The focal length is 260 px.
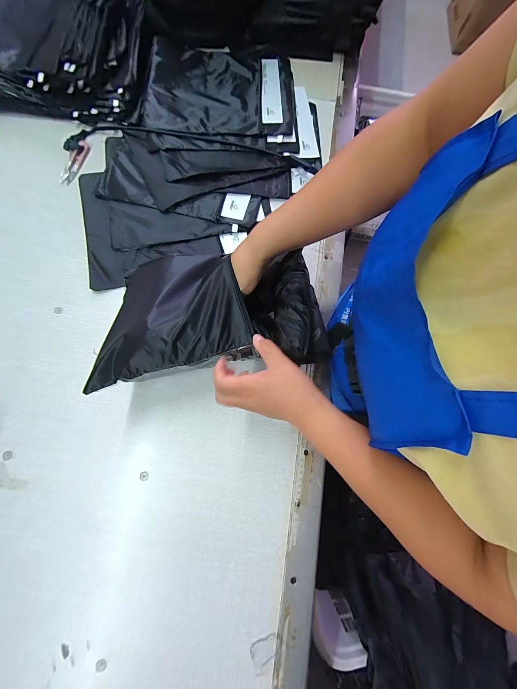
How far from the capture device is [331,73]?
677mm

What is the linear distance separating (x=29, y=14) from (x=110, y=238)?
585mm

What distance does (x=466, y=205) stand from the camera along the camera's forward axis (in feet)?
0.516

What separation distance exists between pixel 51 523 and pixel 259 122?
83.8 centimetres

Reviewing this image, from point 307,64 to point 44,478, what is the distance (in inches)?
41.94

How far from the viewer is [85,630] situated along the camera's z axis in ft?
1.238

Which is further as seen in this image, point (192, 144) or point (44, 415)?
point (192, 144)

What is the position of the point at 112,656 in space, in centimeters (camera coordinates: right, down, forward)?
(-20.7, 44.3, 36.8)

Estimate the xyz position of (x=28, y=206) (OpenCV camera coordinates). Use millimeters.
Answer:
(-460, -276, 518)

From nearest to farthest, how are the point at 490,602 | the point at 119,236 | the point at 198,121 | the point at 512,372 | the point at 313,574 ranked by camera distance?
the point at 512,372, the point at 490,602, the point at 313,574, the point at 119,236, the point at 198,121

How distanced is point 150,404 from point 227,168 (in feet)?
1.598

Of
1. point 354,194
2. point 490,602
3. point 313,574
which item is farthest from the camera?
point 313,574

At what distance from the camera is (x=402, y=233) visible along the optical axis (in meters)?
0.192

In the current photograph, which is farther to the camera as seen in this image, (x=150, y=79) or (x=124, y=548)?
(x=150, y=79)

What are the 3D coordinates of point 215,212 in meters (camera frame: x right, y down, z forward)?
(-0.085, -0.260, 0.510)

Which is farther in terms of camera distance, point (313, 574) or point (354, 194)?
point (313, 574)

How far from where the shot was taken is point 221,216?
51.0 cm

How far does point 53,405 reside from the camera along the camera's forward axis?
0.434 meters

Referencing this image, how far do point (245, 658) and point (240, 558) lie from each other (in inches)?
5.02

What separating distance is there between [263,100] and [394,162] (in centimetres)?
49.6

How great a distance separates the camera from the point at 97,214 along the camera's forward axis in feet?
1.684

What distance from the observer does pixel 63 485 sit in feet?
1.352

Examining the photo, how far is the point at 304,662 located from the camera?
1.218 feet
